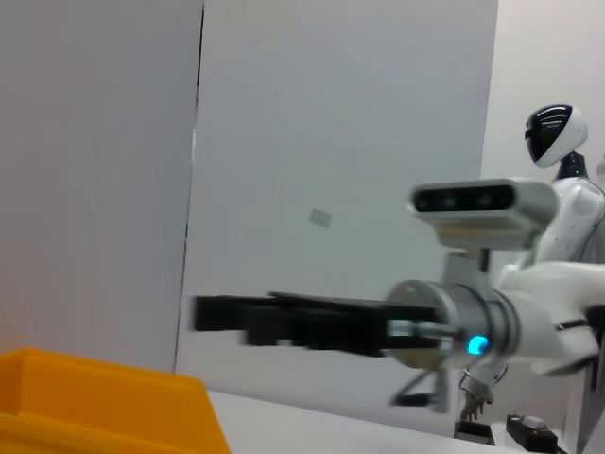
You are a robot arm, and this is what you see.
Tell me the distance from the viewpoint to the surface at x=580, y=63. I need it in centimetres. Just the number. 231.0
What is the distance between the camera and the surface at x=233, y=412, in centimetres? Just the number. 76.2
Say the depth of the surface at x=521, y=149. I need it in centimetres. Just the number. 239.1
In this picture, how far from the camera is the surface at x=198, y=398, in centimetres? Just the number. 50.2
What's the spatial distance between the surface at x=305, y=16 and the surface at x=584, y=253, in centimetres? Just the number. 146.7
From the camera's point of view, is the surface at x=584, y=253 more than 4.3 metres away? No.
